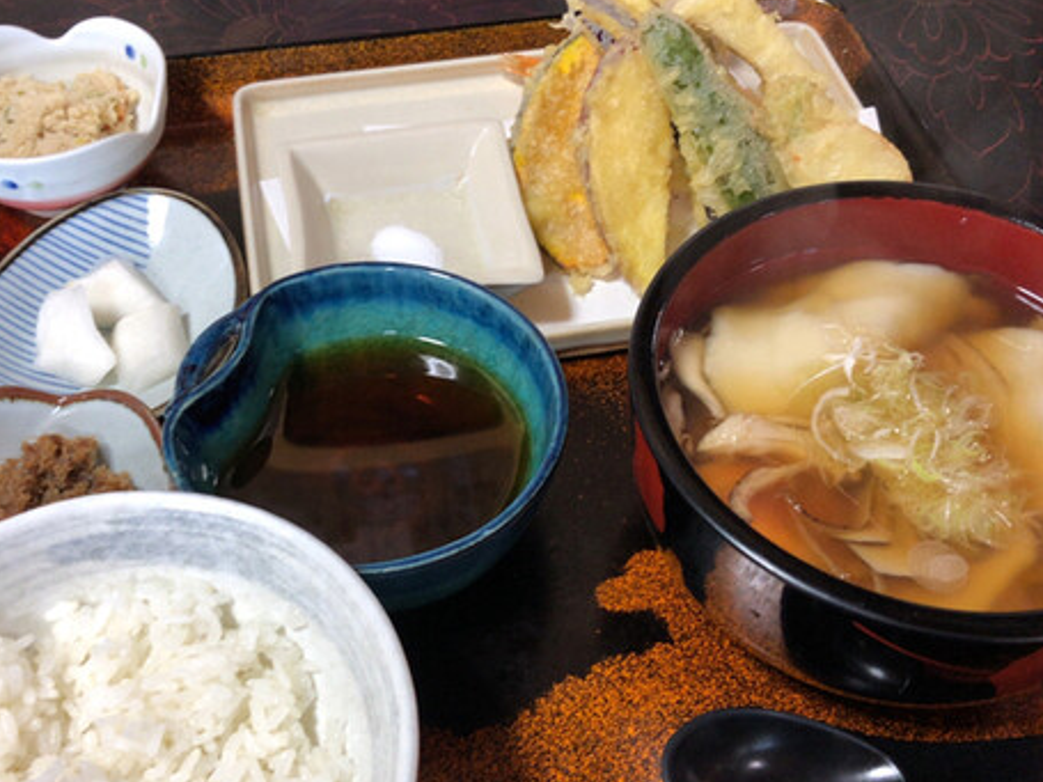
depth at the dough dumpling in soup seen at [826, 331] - 0.36 meters
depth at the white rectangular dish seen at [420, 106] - 0.48 meters
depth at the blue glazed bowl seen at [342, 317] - 0.38 meters
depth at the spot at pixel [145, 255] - 0.44 meters
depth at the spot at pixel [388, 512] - 0.35 meters
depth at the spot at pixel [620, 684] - 0.34 meters
